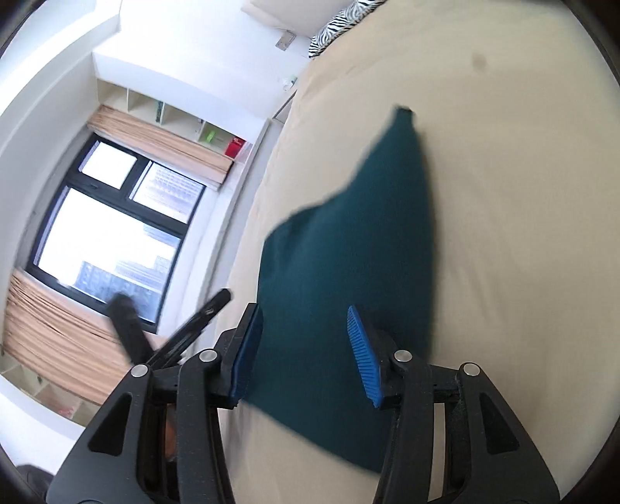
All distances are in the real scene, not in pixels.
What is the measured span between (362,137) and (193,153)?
82.43 inches

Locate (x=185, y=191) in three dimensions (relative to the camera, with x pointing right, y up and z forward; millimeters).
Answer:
(-1138, 569, 2080)

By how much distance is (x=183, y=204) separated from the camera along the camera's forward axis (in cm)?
207.6

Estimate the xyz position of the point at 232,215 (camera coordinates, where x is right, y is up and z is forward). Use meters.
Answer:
(-0.422, 0.208, 1.388)

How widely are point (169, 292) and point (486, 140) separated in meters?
2.297

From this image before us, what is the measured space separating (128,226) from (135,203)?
22.8 cm

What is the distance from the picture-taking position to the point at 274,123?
162.6 cm

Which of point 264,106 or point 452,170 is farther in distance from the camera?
point 264,106

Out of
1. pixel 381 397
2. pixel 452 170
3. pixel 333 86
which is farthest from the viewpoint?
pixel 333 86

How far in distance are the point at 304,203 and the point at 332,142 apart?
0.112m

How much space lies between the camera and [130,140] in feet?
5.284

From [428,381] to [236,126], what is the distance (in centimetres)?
203.5

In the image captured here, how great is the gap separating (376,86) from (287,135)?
0.352 m

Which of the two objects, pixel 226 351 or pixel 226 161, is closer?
pixel 226 351

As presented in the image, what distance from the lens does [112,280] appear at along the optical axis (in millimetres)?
1661

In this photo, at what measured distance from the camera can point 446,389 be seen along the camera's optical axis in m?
0.063

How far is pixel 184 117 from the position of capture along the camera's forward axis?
5.879ft

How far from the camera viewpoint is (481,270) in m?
0.124

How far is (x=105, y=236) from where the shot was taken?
5.396 feet

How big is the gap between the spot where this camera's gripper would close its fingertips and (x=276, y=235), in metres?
0.230

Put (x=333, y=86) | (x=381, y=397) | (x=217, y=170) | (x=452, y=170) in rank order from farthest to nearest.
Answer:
(x=217, y=170)
(x=333, y=86)
(x=452, y=170)
(x=381, y=397)

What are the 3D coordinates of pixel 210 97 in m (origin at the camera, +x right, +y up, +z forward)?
(-0.688, 1.142, 1.435)

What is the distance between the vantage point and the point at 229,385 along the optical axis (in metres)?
0.069

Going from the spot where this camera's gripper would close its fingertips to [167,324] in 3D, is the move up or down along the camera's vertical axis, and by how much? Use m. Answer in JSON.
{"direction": "down", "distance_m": 0.625}

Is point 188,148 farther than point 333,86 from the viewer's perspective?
Yes

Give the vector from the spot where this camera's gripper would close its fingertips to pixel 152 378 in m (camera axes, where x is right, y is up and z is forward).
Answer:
(-0.057, -0.011, -0.062)

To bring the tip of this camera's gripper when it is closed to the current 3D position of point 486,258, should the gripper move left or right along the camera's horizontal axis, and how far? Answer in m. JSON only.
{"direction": "right", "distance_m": 0.118}
